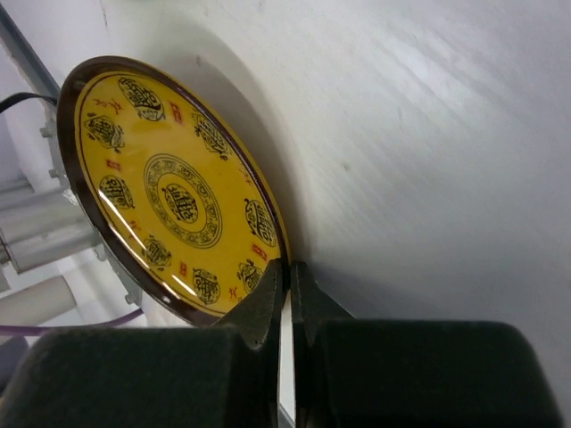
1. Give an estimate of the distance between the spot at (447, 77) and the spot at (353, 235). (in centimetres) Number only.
5.7
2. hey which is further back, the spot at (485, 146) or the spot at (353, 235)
spot at (353, 235)
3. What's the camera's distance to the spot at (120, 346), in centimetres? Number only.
3.3
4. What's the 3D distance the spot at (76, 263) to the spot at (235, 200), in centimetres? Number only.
51.9
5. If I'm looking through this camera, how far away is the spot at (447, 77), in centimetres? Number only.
8.2
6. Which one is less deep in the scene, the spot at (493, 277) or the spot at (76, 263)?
spot at (493, 277)
